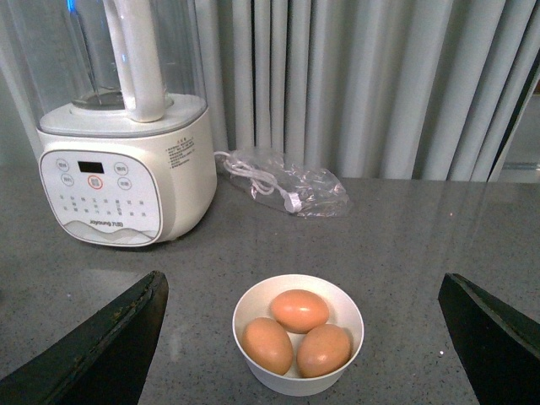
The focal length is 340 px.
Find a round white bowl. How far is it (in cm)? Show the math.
Pixel: (254, 304)
Opposite edges: (253, 287), (340, 375)
Span in the image = sqrt((340 - 253)^2 + (375 - 287)^2) = 124 px
Actual span ≈ 11.6 cm
Depth = focal length * actual span / span in the image = 340 * 11.6 / 124 = 31.8 cm
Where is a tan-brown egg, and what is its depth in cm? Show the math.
Pixel: (299, 310)
Opposite edges: (279, 321), (321, 298)
Span in the image = sqrt((321 - 279)^2 + (321 - 298)^2) = 48 px
Actual span ≈ 4.7 cm
Depth = focal length * actual span / span in the image = 340 * 4.7 / 48 = 33.3 cm
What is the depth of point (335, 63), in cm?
57.9
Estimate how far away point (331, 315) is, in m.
0.336
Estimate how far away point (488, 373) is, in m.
0.080
